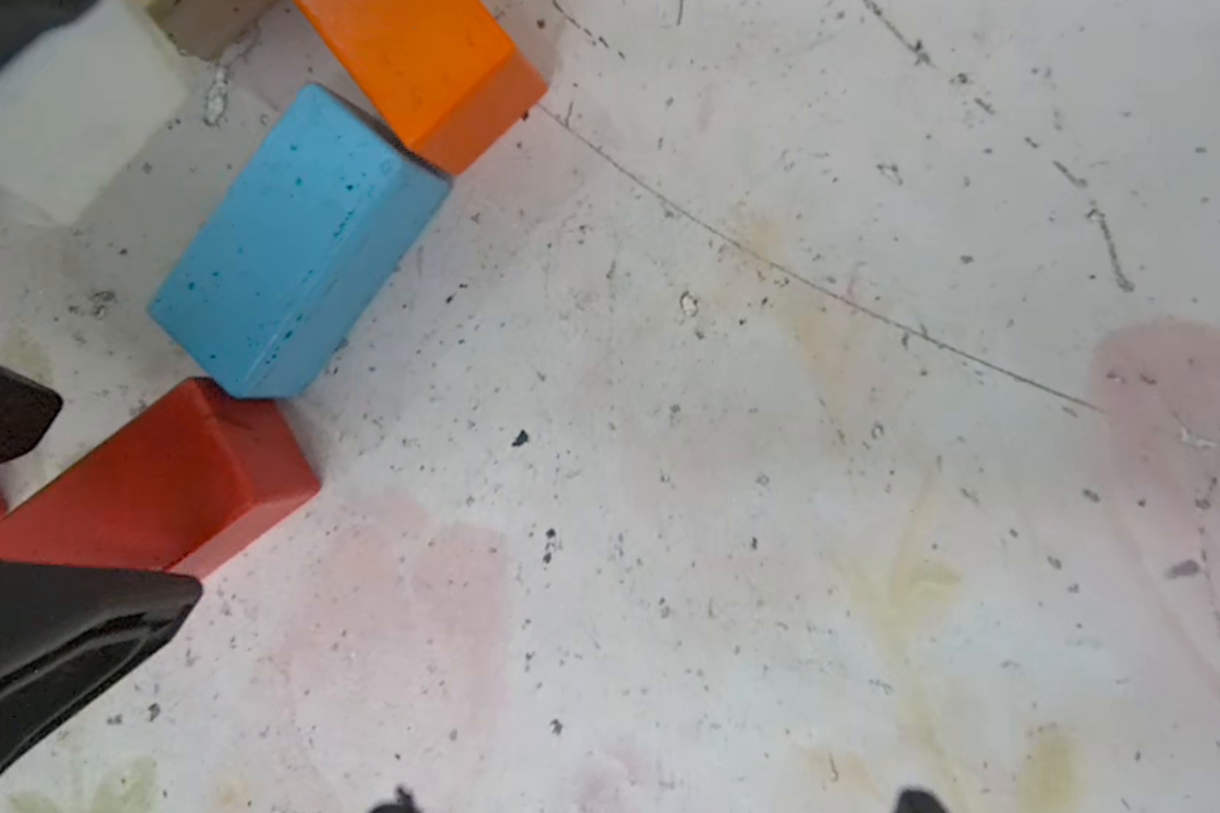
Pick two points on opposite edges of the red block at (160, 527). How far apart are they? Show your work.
Real size ≈ 3.2 cm
Endpoints: (100, 445), (195, 575)
Size in pixels = √((195 − 100)² + (575 − 445)²) = 161 px
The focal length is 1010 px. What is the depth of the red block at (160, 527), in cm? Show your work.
Depth = focal length × real size ÷ size in pixels = 1010 × 3.2 ÷ 161 = 20.1 cm
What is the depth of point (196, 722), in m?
0.232
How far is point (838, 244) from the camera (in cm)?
22.0
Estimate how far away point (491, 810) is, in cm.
22.0
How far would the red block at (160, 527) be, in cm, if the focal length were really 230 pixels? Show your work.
Depth = focal length × real size ÷ size in pixels = 230 × 3.2 ÷ 161 = 4.6 cm
